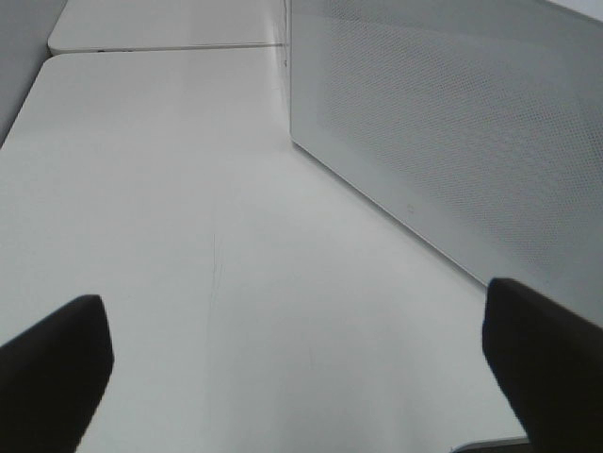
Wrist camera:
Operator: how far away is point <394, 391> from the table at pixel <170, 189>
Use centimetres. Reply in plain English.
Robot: The real-world distance between the table at pixel <170, 189> and point <394, 391> is approximately 30.5 centimeters.
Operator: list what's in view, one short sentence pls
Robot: A white surface, a grey panel with a fine dotted texture, a white raised edge at the back, and dark gripper fingers at the lower corners.
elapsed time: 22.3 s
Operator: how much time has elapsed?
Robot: 22.3 s
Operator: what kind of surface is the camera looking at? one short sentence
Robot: It's a plain, smooth white surface with a few faint streaks.
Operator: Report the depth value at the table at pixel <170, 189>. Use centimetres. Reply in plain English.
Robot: The table at pixel <170, 189> has a depth from the camera of 50.6 centimeters.
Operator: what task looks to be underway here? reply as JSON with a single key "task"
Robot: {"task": "unclear, nothing is being handled in view"}
